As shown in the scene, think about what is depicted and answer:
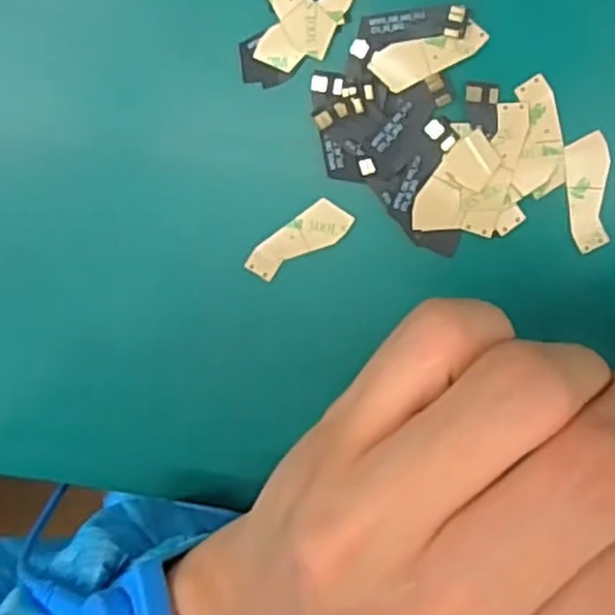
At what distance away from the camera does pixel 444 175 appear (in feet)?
0.78

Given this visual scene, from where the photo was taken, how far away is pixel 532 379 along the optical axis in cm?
12.3

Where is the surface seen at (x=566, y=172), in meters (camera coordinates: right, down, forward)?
(0.084, -0.044, 0.232)

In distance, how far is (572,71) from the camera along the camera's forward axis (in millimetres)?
226

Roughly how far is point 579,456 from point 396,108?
145 mm

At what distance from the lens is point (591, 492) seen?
11.9cm

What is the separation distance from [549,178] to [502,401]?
5.22 inches

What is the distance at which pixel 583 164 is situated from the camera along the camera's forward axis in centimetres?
23.1

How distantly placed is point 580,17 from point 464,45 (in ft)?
0.12

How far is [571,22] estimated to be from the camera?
223mm

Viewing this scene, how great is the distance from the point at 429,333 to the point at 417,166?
0.384 ft

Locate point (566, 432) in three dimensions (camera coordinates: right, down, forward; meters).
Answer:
(0.042, 0.020, 0.123)

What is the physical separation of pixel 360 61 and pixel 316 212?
51 millimetres

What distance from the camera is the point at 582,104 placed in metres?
0.23

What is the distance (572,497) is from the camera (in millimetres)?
119

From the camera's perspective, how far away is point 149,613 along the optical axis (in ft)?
0.61

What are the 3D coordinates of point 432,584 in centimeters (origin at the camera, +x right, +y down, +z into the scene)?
(2.0, 4.2, 12.4)
